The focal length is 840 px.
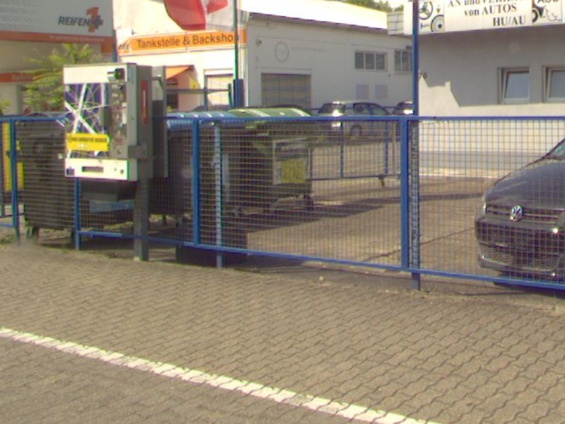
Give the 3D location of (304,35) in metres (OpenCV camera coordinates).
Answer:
(0.87, -6.57, 32.48)

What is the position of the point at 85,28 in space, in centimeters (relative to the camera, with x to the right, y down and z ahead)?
(-246, -228, 1124)

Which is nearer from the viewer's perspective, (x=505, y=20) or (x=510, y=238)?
(x=510, y=238)

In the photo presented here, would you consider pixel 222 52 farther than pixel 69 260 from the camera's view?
Yes

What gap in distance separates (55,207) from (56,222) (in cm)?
21

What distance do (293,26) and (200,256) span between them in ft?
81.8

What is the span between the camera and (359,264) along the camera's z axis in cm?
790

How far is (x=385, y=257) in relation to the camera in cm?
819

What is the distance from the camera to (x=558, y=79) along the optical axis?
15.1 m

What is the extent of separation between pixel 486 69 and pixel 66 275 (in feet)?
34.7

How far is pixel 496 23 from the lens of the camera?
14824 mm

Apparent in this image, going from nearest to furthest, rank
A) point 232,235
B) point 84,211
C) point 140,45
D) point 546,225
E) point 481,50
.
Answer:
1. point 546,225
2. point 232,235
3. point 84,211
4. point 481,50
5. point 140,45

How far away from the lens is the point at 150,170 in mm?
8097

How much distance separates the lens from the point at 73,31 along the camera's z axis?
36.5 ft

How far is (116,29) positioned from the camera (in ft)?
37.8

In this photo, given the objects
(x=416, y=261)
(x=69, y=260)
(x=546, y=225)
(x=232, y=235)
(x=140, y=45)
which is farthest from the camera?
(x=140, y=45)

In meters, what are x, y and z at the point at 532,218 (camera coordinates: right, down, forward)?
(1.92, 0.06, 6.28)

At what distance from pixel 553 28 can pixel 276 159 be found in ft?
21.9

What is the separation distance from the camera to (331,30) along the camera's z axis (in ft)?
110

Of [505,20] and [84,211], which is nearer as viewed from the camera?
[84,211]

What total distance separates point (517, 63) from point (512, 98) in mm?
671

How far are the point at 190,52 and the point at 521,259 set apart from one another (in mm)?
27473

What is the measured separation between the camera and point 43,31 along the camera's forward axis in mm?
10820
